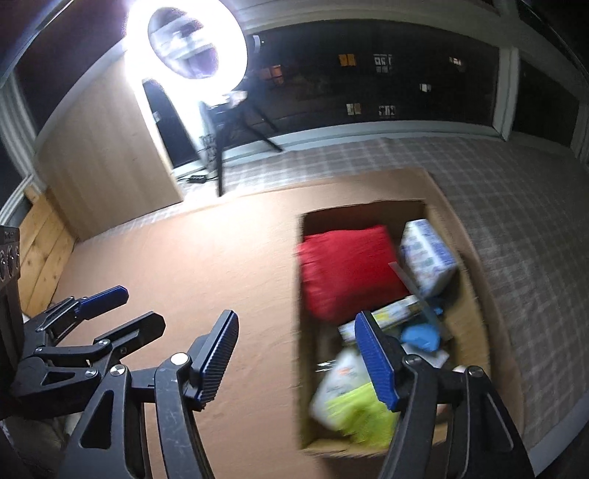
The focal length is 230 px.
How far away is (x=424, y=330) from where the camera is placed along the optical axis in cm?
19.1

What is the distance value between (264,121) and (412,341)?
55.4 centimetres

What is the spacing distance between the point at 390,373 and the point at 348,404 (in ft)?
0.395

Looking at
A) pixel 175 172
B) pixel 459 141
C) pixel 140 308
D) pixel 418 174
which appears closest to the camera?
pixel 140 308

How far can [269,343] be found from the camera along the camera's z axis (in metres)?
0.255

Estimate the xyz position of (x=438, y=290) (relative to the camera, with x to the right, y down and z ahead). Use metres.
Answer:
(0.156, 0.038, 0.211)

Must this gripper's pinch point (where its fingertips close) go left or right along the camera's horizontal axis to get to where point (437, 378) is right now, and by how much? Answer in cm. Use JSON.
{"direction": "right", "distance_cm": 4.7}

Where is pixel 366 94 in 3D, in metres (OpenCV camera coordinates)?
(0.176, -0.399, 0.441)

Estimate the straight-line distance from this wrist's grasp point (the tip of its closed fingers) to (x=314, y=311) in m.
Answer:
0.077

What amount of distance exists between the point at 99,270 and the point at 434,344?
70.5 cm

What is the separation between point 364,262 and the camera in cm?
22.2

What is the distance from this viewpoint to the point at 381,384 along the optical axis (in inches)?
2.72

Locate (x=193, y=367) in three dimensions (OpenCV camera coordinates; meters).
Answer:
(-0.036, 0.039, 0.068)

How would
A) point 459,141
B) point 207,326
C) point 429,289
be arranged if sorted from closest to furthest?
point 429,289, point 207,326, point 459,141

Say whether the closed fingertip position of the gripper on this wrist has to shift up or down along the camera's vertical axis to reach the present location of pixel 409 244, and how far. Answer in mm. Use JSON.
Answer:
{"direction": "up", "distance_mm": 49}

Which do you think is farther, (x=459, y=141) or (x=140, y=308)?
(x=459, y=141)

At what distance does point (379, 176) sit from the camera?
1.269 ft

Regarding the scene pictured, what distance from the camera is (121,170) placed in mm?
422

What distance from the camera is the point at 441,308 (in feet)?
0.712

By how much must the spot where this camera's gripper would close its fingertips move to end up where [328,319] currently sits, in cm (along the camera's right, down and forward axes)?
(3.0, 2.2, 7.2)

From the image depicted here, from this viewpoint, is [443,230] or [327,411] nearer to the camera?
[327,411]

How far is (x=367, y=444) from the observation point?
0.446 ft

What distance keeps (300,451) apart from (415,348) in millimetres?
138

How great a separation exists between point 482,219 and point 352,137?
14.26 inches

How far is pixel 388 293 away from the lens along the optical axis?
209 mm

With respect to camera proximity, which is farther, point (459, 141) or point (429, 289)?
point (459, 141)

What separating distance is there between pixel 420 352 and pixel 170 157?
0.716 m
